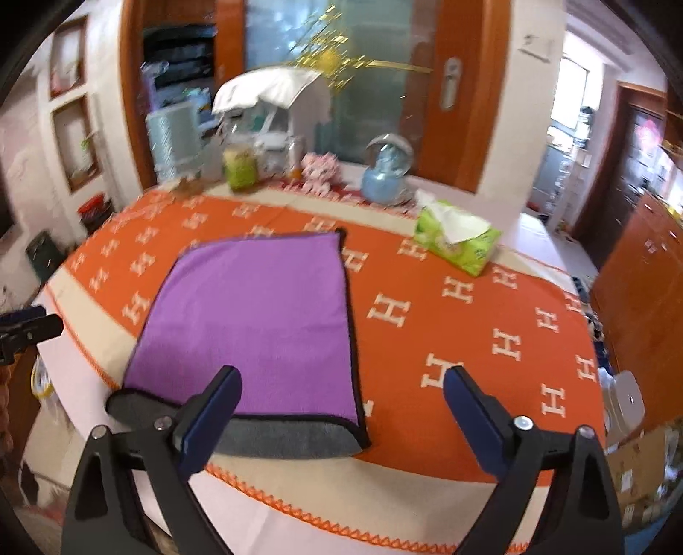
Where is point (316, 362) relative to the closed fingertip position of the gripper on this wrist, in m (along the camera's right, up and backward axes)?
(-0.030, -0.038, -0.147)

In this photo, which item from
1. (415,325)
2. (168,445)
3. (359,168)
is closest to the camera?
(168,445)

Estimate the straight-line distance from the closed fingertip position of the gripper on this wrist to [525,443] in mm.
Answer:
93

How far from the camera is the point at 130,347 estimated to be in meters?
0.27

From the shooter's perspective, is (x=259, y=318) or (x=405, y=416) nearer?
(x=405, y=416)

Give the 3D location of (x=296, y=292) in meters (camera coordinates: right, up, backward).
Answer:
(-0.061, 0.002, -0.343)

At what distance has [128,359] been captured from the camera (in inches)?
9.94

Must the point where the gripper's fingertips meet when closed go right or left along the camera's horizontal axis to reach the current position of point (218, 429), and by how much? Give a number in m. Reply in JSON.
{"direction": "left", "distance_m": 0.048}

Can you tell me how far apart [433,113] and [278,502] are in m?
0.84

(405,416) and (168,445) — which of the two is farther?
(405,416)

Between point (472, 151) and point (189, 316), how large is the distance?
752mm

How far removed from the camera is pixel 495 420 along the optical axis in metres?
0.07

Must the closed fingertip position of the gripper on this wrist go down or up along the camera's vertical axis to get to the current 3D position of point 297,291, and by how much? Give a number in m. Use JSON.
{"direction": "up", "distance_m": 0.039}

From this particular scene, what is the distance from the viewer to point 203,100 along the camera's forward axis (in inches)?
50.72

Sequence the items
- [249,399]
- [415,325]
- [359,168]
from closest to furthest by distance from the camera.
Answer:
[249,399] → [415,325] → [359,168]

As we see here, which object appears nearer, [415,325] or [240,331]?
[240,331]

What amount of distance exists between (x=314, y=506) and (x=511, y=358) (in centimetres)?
29.1

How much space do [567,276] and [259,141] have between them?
0.83 meters

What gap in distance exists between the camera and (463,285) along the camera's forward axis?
376 millimetres

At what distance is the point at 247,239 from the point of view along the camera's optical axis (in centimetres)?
42.0

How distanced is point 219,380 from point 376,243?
382 millimetres

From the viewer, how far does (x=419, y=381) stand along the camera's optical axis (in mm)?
268

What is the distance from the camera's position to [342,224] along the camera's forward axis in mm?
473

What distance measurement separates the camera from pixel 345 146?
2.491 ft

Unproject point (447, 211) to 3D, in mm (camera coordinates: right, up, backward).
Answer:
(172, 134, -390)

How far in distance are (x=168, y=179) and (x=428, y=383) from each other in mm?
673

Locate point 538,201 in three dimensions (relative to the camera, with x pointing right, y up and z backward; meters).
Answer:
(2.392, 1.123, -2.382)
